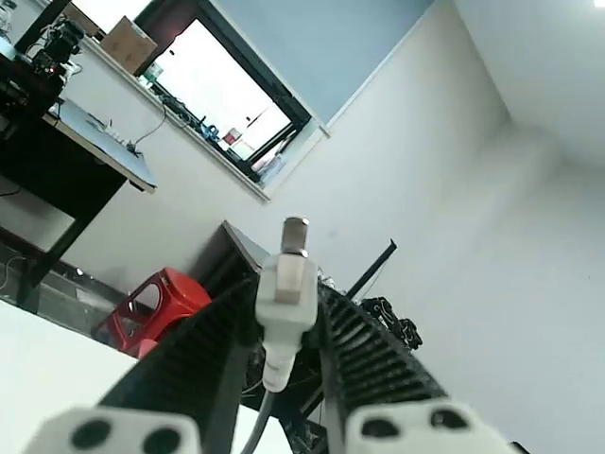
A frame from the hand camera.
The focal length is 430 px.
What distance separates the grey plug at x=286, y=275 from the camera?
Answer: The camera is 0.12 m from the grey plug at x=286, y=275.
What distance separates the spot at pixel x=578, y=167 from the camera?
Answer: The camera is 2.75 m from the spot at pixel x=578, y=167.
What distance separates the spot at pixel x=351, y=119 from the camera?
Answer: The camera is 2.42 m from the spot at pixel x=351, y=119.
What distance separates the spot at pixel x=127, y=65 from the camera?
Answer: The camera is 1.89 m from the spot at pixel x=127, y=65.
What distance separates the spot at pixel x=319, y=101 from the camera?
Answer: The camera is 2.29 m from the spot at pixel x=319, y=101.
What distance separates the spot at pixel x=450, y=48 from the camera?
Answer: The camera is 2.56 m from the spot at pixel x=450, y=48.
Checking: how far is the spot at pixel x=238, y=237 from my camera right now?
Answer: Estimated at 2.10 m.
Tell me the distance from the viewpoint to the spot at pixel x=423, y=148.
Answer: The camera is 2.69 m from the spot at pixel x=423, y=148.
